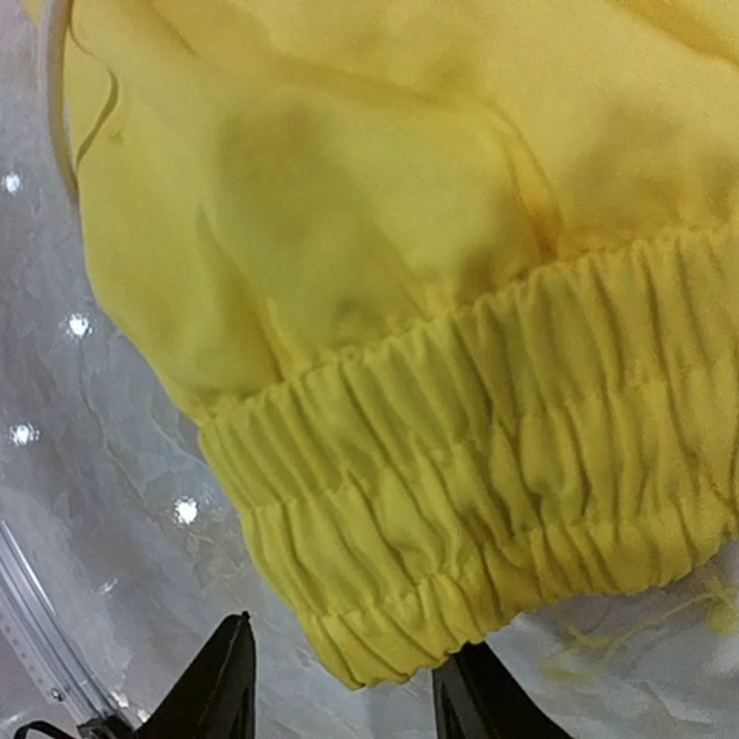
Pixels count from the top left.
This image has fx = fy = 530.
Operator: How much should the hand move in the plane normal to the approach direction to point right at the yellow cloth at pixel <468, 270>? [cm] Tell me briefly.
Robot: Roughly 1.3cm to the right and 7.3cm up.
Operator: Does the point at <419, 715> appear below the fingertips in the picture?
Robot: Yes.
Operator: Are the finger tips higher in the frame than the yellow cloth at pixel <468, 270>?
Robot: No.
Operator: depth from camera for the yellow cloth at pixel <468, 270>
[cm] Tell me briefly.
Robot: Approximately 5.5cm.
